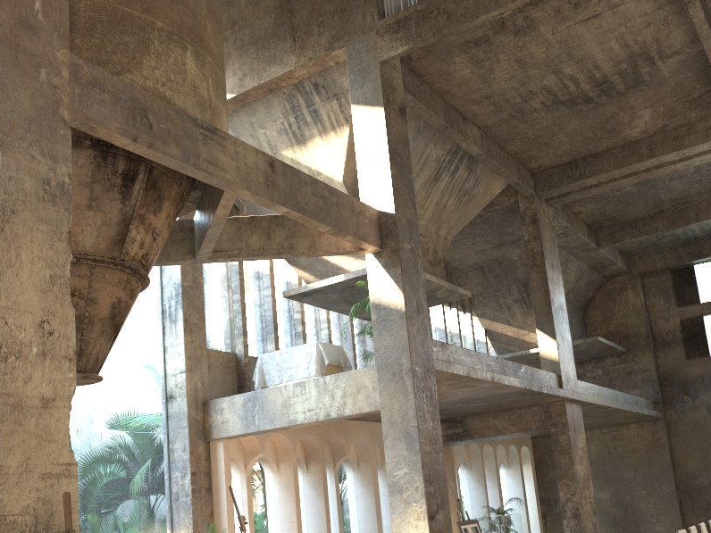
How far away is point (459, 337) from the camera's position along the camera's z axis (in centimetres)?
2372

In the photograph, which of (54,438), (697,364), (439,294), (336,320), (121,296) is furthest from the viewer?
(336,320)

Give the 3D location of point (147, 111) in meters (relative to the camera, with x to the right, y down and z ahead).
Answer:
(-2.18, -1.61, 8.57)

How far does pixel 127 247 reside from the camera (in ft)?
30.7

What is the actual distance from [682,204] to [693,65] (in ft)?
25.8

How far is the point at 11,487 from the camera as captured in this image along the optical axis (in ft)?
17.0

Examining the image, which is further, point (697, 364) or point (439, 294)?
point (697, 364)

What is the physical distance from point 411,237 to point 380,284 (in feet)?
3.11

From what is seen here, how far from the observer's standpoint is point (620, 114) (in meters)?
16.6

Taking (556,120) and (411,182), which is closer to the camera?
(411,182)

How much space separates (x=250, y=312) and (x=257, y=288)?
20.2 m

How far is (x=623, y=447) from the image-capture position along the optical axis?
82.6 ft

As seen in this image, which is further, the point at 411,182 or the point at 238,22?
the point at 238,22

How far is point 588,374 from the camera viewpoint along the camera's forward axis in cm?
2638

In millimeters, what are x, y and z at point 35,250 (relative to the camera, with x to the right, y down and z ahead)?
(-2340, -108, 5878)

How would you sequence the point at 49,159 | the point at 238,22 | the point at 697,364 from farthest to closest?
1. the point at 697,364
2. the point at 238,22
3. the point at 49,159

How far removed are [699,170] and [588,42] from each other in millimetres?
7529

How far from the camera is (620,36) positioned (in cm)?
1386

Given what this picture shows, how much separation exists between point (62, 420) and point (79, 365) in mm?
3620

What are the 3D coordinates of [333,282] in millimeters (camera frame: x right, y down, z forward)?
(-418, 320, 15210)

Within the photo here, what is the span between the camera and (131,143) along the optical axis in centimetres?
828

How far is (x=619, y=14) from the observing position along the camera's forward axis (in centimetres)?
1327

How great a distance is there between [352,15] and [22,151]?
8.49 m
